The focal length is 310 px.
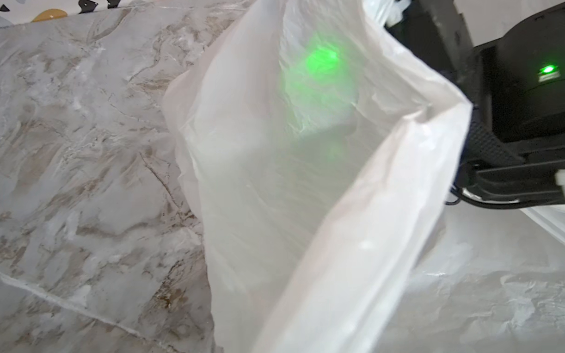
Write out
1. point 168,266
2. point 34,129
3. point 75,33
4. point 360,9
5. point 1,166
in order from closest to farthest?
point 360,9 → point 168,266 → point 1,166 → point 34,129 → point 75,33

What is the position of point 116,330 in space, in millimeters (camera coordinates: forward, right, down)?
(304, -146, 128)

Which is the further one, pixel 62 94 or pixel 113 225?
pixel 62 94

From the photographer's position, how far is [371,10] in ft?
0.31

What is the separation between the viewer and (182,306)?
310mm

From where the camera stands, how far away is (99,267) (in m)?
0.33

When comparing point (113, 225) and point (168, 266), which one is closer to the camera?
point (168, 266)

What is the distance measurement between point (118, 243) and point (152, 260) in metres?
0.04

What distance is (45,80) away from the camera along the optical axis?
453 millimetres

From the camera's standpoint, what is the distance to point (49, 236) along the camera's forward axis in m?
0.35

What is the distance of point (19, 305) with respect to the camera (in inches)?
12.51

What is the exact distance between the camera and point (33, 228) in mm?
353

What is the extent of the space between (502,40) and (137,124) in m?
0.40

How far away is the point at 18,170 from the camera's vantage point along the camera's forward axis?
38.6 cm

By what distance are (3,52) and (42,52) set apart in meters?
0.05

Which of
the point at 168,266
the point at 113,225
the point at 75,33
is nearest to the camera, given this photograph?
the point at 168,266

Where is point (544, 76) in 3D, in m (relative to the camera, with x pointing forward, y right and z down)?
(0.122, 0.114, -0.041)

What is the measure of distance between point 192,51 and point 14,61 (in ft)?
0.78

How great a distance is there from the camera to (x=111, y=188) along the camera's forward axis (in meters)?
0.37

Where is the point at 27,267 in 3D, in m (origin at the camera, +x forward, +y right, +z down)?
(0.333, -0.243, 0.081)

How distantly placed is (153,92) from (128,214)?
16.8cm

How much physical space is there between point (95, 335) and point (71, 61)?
1.173ft

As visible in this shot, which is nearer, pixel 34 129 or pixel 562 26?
pixel 562 26
